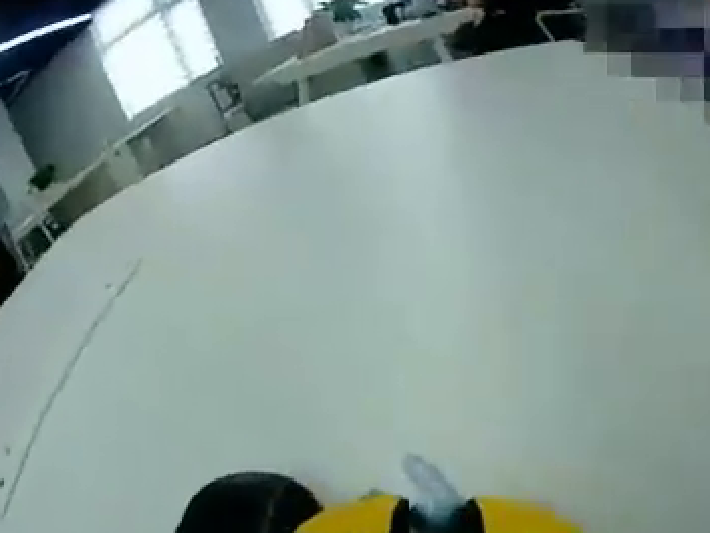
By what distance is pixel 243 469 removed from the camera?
16.0 cm

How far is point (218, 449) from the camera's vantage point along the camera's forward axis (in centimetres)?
17.3

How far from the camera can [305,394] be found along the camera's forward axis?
0.18 m

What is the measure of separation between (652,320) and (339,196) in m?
0.25

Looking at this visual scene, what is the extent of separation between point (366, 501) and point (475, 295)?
0.375ft

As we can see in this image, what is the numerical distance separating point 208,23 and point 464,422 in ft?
17.16

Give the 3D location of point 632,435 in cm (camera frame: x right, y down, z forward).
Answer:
(8.7, 5.4, 10.7)

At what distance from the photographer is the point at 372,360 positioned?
182 mm

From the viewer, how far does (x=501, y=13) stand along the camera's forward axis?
1.83m

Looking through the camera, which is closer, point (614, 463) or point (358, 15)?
point (614, 463)

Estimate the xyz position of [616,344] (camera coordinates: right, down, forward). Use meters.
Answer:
(0.098, 0.029, 0.137)

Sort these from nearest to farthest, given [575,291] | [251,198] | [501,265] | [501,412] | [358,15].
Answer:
[501,412] < [575,291] < [501,265] < [251,198] < [358,15]

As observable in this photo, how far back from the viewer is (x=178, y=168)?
2.465ft

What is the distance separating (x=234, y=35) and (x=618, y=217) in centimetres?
503.8

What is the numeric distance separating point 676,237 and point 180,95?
5485mm

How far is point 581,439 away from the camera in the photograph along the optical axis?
0.12m

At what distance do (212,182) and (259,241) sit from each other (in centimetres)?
26.0

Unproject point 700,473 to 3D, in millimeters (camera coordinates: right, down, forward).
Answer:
(102, 63, 85)

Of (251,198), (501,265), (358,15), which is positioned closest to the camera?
(501,265)

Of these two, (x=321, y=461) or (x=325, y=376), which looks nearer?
(x=321, y=461)

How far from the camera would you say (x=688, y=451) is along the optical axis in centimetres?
9.3

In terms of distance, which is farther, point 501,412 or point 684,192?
point 684,192

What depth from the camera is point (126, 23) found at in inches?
161.83
